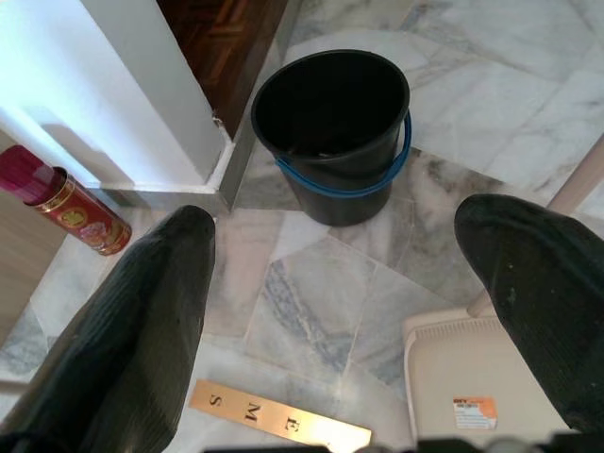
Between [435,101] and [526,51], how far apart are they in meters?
0.297

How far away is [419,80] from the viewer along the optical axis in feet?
3.489

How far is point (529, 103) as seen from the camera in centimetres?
94.3

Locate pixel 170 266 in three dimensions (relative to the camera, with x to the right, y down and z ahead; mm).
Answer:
(-24, 8, 70)

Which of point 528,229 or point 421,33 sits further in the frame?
point 421,33

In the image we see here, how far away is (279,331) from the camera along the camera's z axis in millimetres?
772

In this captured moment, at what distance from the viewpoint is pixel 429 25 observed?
1.183m

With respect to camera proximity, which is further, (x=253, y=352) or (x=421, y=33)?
(x=421, y=33)

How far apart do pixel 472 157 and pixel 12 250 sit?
3.681 ft

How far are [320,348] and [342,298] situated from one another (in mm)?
110

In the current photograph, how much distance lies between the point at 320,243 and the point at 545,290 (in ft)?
2.600

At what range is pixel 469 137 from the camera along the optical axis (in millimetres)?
929

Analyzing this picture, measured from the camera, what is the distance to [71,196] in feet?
2.687

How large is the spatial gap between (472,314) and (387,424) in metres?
0.249

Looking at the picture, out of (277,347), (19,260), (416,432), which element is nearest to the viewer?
(416,432)

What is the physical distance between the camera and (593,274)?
63 mm

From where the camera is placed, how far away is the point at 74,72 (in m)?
0.654

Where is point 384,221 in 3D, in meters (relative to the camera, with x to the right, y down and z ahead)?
(0.184, 0.001, 0.857)

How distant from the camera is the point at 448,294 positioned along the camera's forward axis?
2.432ft

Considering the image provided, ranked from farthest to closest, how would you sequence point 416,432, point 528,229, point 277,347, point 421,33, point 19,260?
point 421,33 > point 19,260 > point 277,347 > point 416,432 > point 528,229

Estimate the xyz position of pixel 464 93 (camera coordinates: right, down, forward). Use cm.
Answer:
(42.9, -33.6, 100.3)

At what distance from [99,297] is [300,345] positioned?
0.724 metres

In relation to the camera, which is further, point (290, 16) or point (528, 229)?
point (290, 16)
